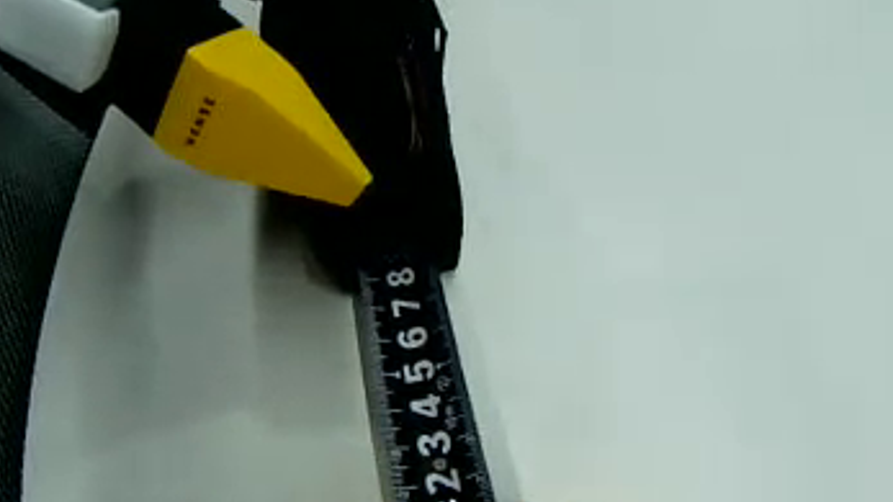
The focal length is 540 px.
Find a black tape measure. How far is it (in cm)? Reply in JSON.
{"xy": [433, 467], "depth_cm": 12.0}
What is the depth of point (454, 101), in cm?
21.6
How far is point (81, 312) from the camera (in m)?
0.169
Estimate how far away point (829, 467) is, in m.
0.121
